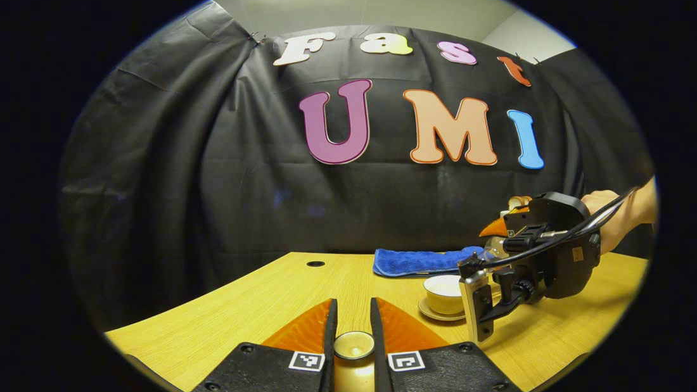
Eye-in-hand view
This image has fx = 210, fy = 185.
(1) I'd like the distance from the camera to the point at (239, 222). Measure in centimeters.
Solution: About 60.7 cm from the camera.
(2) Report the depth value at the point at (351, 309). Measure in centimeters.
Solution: It's about 27.2 cm away.
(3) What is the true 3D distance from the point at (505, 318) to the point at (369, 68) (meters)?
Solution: roughly 0.908 m
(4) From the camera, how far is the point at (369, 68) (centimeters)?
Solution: Roughly 64.4 cm from the viewpoint.
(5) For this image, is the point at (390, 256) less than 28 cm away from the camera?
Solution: No
